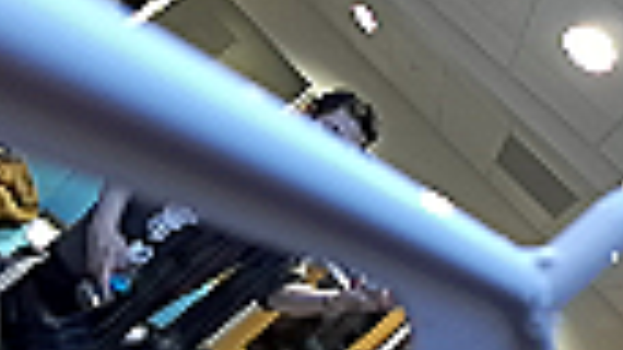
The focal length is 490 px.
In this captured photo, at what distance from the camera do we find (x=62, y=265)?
121.2 cm

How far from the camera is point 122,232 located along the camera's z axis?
1.133 meters

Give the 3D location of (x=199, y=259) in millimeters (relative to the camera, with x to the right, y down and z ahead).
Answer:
(-244, 187, 1109)

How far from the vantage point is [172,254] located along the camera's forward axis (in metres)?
1.096

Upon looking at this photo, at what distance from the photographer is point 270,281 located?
1.246m

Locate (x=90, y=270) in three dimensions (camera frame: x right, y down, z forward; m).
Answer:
(-0.504, 0.220, 1.171)

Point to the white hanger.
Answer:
(243, 161)

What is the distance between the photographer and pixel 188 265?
110.8 centimetres

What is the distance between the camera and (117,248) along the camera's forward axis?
3.598 ft

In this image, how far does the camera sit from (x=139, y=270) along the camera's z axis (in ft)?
3.586

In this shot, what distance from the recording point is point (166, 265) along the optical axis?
3.538 ft
